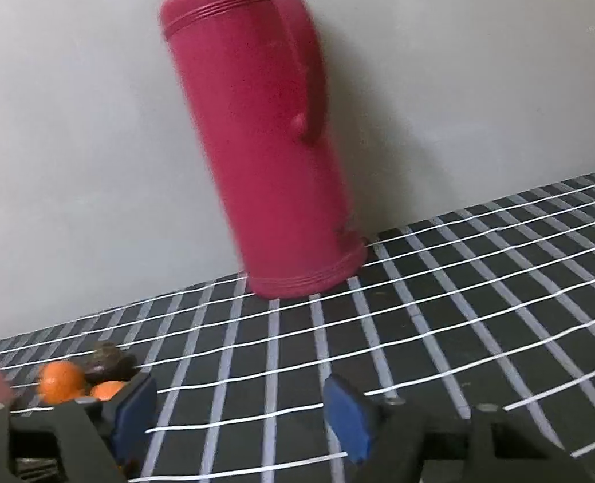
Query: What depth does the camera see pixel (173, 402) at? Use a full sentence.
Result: Along the camera's viewing axis, pixel (173, 402) is 0.287 m out.
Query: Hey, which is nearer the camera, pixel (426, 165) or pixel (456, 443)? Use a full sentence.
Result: Comparing how far pixel (426, 165) and pixel (456, 443) are from the camera, the nearer is pixel (456, 443).
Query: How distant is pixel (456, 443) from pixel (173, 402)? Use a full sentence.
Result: Between pixel (173, 402) and pixel (456, 443), the distance is 0.254 m.
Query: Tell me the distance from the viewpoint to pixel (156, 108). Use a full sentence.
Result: Looking through the camera, pixel (156, 108) is about 0.458 m away.
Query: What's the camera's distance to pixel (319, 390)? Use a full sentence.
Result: Pixel (319, 390) is at a depth of 0.265 m.
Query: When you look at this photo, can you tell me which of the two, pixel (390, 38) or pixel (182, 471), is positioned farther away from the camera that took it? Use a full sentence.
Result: Checking pixel (390, 38) against pixel (182, 471), the farther from the camera turns out to be pixel (390, 38).
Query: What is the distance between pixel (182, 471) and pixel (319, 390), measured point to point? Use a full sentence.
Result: The straight-line distance between pixel (182, 471) and pixel (319, 390) is 0.101 m.
